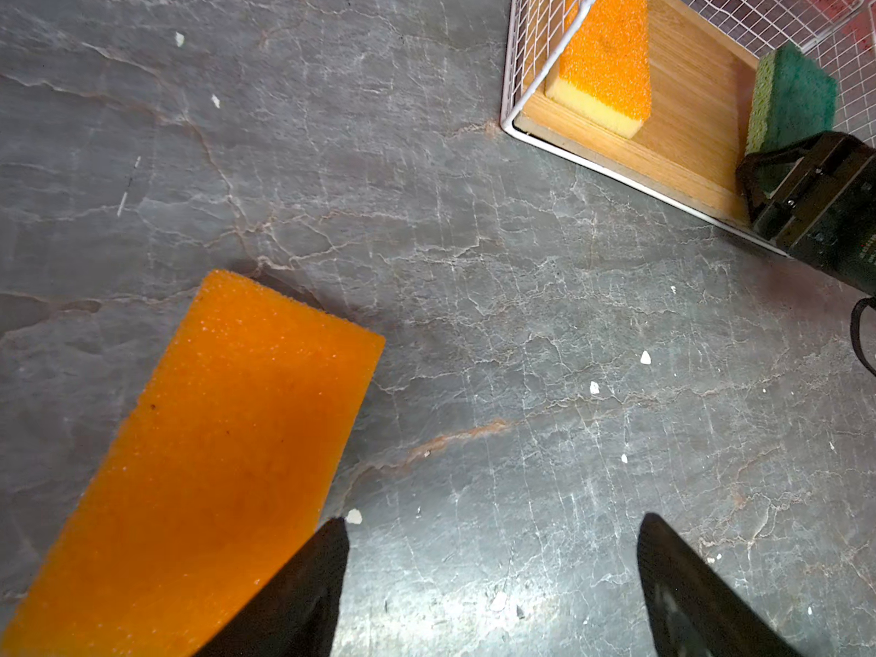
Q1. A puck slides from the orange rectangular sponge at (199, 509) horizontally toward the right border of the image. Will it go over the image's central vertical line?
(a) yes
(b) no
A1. (a) yes

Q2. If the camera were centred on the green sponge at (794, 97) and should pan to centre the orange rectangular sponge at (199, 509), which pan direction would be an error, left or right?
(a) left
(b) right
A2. (b) right

